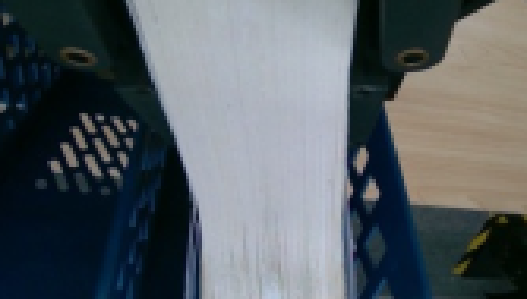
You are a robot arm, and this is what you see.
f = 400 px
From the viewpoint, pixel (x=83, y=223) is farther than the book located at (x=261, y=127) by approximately 0.129m.
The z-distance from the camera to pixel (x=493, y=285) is 1.566m.
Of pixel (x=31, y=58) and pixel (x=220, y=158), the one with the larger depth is pixel (x=31, y=58).
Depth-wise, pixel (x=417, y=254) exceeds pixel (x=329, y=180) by 0.022m.
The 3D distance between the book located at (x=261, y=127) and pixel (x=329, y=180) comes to 0.021m.
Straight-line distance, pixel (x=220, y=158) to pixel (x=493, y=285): 1.866m.
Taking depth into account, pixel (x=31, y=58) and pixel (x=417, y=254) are 0.237m apart.
